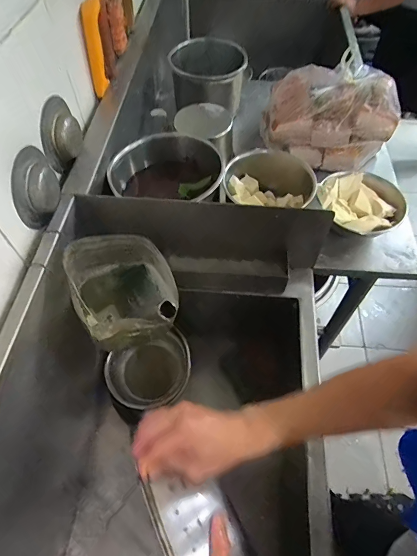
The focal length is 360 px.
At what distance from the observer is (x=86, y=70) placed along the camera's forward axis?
63.2 cm

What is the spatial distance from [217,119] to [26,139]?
39.3cm

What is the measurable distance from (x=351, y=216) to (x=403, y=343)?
1.250 m

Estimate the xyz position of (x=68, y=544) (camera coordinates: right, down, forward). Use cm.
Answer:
(-23.1, 44.0, 59.3)

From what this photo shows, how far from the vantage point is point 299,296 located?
0.612 metres

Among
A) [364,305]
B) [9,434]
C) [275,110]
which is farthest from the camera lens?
[364,305]

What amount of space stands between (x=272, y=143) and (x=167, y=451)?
654 mm

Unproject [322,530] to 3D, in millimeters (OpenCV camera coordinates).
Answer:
(140, 310, 442)

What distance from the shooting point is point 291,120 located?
72.2 centimetres

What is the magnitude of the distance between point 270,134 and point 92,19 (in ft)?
1.264

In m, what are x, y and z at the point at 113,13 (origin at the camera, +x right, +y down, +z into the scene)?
(-0.182, -0.509, 0.691)

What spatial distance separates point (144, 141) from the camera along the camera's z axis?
617 millimetres

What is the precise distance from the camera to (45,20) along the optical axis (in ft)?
1.610

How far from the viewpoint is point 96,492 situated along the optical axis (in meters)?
0.636

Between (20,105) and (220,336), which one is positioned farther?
(220,336)

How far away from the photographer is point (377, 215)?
64.4 cm

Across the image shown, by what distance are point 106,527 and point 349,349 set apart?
1.178 metres

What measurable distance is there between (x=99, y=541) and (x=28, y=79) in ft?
2.339

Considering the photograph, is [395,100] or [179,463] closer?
[179,463]

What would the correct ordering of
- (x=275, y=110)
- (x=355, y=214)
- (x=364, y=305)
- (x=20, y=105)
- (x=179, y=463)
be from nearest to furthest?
(x=179, y=463) < (x=20, y=105) < (x=355, y=214) < (x=275, y=110) < (x=364, y=305)

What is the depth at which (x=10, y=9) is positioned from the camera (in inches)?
24.85

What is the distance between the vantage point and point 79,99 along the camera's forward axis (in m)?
0.622

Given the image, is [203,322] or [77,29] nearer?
[77,29]
